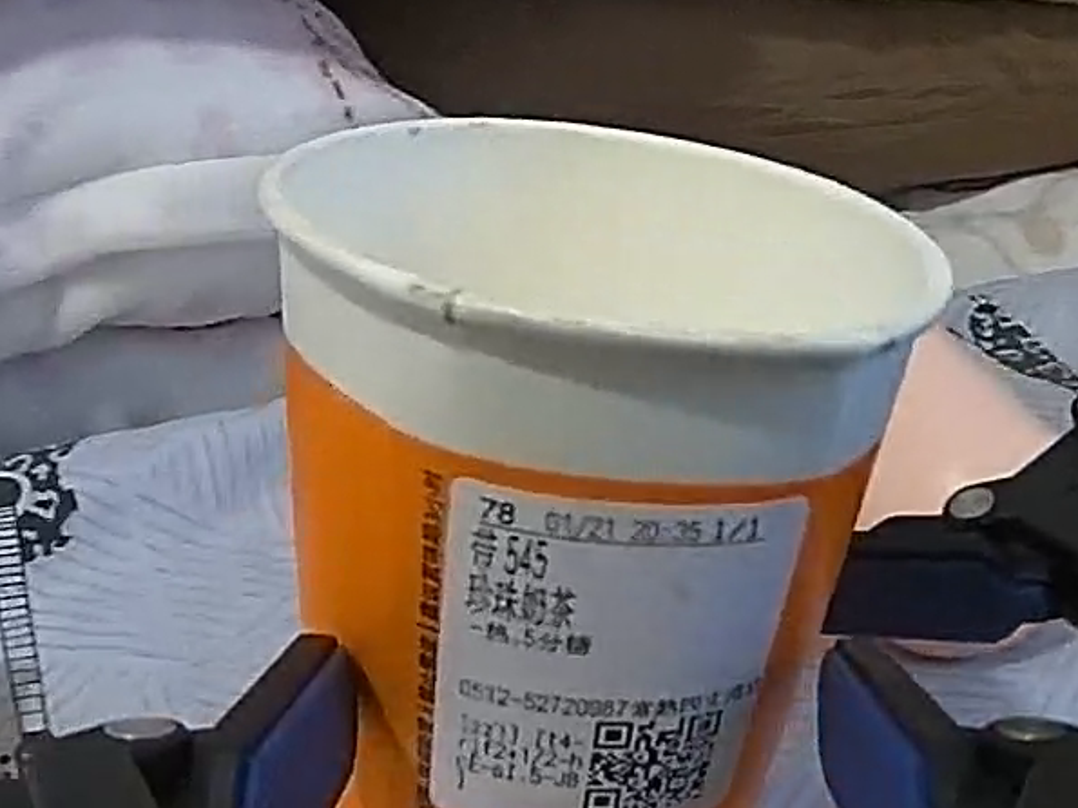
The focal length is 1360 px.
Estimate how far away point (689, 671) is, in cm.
14.1
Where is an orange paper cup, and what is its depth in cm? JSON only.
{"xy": [586, 372], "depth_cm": 12.5}
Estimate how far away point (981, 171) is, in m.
0.64
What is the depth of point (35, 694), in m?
0.27
